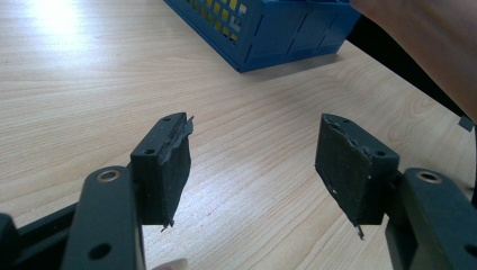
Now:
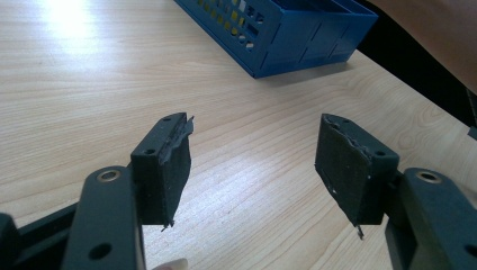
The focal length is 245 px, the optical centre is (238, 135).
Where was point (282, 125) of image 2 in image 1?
[268, 120]
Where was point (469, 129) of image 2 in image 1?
[460, 119]
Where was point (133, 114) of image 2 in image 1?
[108, 113]
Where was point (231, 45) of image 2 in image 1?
[214, 39]
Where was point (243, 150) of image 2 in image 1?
[226, 148]
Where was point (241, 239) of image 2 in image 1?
[221, 242]
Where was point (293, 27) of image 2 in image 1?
[277, 18]
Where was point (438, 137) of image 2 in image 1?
[428, 128]
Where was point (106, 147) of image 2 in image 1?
[77, 150]
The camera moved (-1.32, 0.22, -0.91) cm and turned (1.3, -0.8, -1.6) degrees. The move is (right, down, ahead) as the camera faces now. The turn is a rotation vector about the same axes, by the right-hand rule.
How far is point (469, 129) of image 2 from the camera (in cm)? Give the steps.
Same point in image 1: (460, 119)
Lens distortion: small
With the camera's turn undone = (460, 119) rotated by (-1.3, 0.8, 1.6) degrees = (466, 131)
Parallax in x = 466 − 469 = -3 px, too small to triangulate
Depth by eye ≈ 42.5 cm
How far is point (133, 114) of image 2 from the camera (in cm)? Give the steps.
Same point in image 1: (108, 113)
Lens distortion: small
With the camera's turn undone = (108, 113) rotated by (-1.3, 0.8, 1.6) degrees = (113, 115)
Parallax in x = 113 − 133 = -20 px
Pixels from centre = 113 − 238 = -125 px
Depth = (focal length × move right − pixels from centre × move ahead) ÷ parallax = (245 × (-1.32) − (-125) × (-0.91)) ÷ (-20) = (-323.4 − 113.75) ÷ (-20) = -437.15 ÷ (-20) = 21.9 cm
